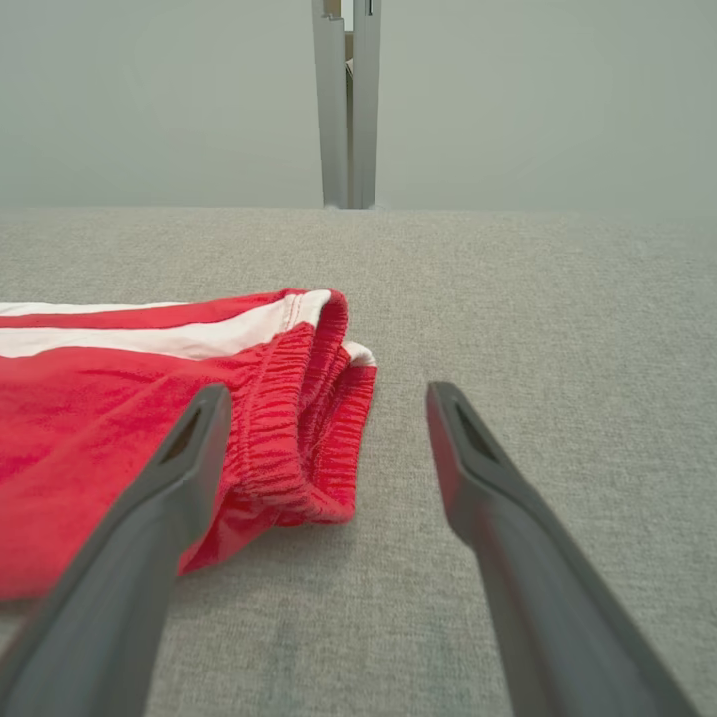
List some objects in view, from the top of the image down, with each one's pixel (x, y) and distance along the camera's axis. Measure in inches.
- grey metal post: [328, 30], 22.6 in
- grey metal post: [367, 61], 23.2 in

